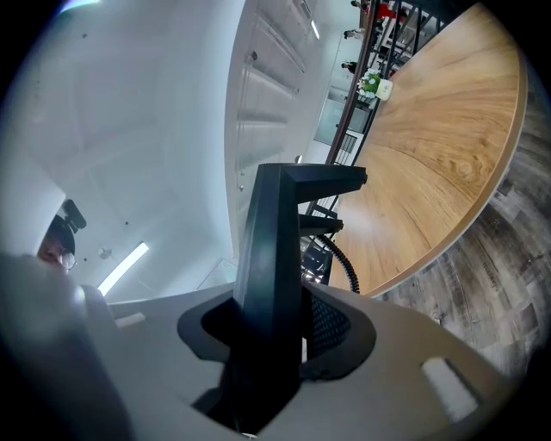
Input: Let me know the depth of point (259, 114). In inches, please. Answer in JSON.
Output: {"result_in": 133.5}
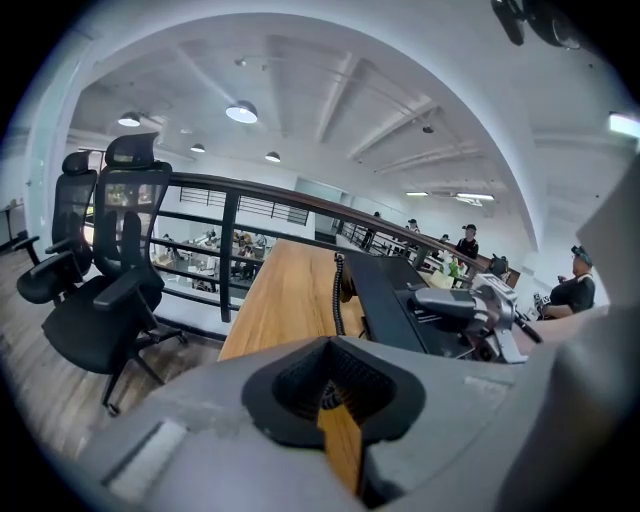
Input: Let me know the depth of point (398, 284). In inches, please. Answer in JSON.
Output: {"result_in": 8.0}
